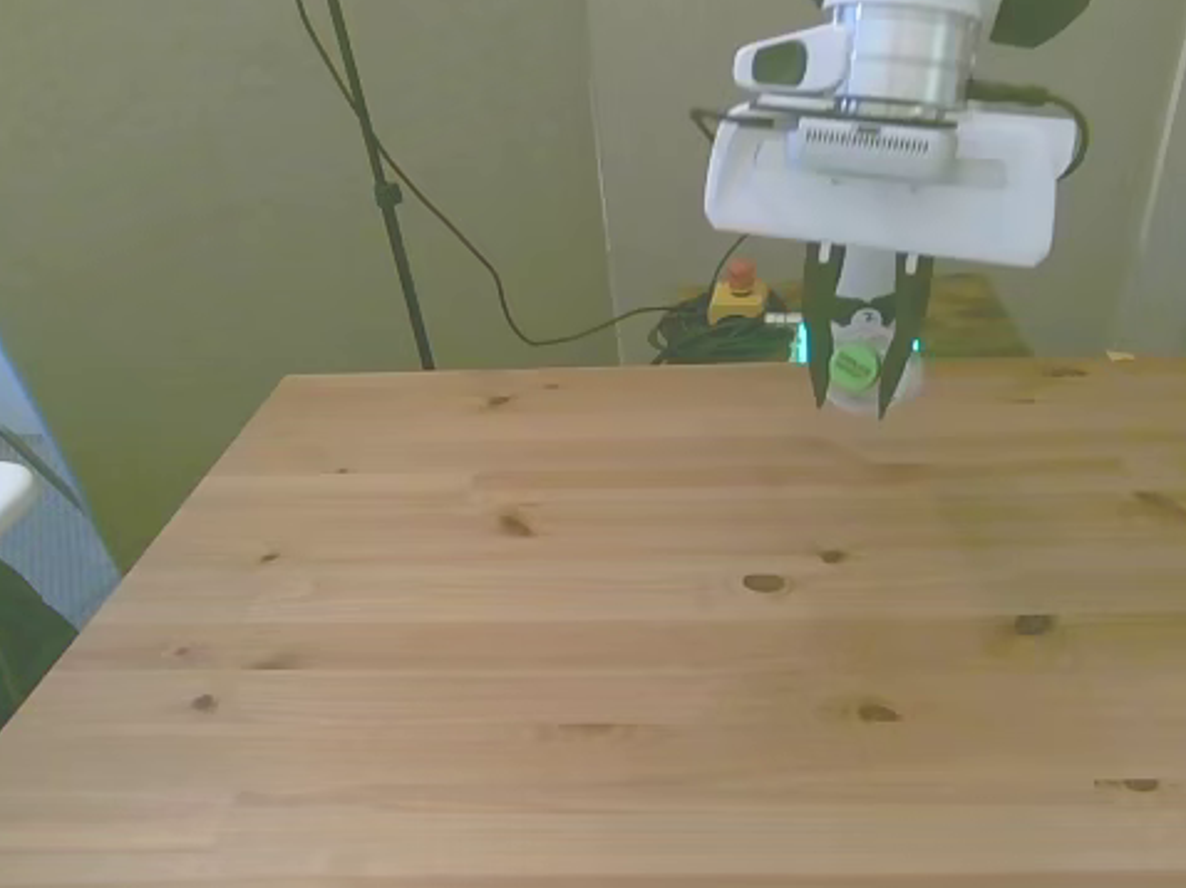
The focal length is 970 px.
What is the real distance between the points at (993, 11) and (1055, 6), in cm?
3.6
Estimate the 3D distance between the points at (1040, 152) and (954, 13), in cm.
8.5
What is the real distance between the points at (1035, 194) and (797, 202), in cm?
13.1
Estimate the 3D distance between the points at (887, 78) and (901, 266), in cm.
10.5
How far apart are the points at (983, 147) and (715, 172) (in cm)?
15.2
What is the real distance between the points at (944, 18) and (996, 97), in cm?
5.5
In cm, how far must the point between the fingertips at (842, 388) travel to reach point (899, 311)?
6.1
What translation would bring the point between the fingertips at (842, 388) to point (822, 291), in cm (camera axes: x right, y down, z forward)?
-1.5, -5.7, -2.1
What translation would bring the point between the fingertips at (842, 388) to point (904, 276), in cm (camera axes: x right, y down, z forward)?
3.1, -6.3, -3.8
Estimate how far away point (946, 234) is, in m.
0.540
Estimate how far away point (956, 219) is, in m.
0.537
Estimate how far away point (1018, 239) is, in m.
0.529
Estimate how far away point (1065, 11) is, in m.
0.587
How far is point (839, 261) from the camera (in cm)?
56.9
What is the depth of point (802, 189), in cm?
55.9
